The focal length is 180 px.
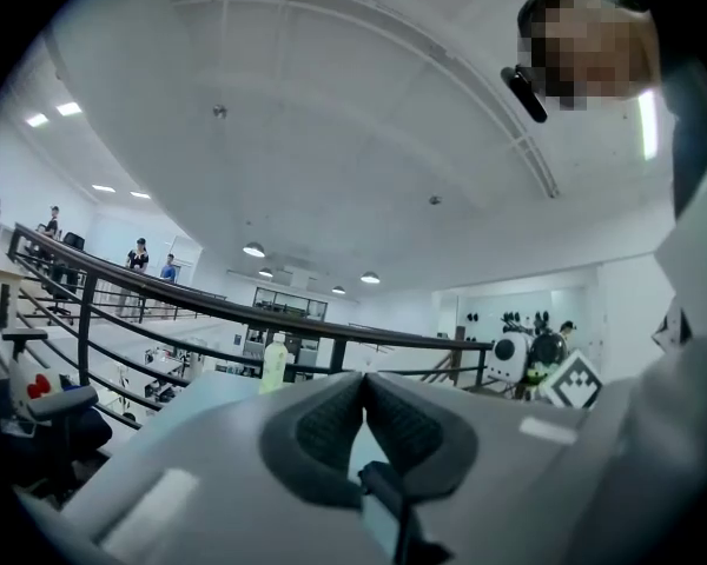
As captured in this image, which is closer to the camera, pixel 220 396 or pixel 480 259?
pixel 220 396

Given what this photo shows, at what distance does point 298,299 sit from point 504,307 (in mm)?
6996

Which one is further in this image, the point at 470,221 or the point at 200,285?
the point at 200,285

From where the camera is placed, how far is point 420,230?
4.163m

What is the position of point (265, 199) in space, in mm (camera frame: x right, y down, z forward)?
(-2195, -2069, 3960)

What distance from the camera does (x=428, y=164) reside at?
8.078 ft

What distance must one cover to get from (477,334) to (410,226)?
148.21 inches

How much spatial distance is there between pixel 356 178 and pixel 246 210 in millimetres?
3317

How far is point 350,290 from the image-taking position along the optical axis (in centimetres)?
744.5

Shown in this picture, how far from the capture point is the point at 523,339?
3.400 ft

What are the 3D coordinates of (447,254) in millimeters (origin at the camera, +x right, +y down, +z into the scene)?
(2287, -687, 3988)

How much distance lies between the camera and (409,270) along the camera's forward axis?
5.179m

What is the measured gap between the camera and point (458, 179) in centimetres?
254.4

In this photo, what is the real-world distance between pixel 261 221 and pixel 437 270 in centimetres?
520.5

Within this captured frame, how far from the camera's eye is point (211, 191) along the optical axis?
3.315m

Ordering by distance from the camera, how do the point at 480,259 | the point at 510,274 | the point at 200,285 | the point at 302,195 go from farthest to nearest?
the point at 200,285 → the point at 302,195 → the point at 480,259 → the point at 510,274

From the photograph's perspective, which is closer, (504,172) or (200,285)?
(504,172)

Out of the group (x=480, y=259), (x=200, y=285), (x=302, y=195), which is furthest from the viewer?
(x=200, y=285)

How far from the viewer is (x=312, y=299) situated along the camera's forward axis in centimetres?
700.0

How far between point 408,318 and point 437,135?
15.216ft

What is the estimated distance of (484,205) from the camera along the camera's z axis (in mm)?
2857

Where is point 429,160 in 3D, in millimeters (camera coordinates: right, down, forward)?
(1204, -1979, 2388)

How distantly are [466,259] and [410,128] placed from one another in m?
2.850
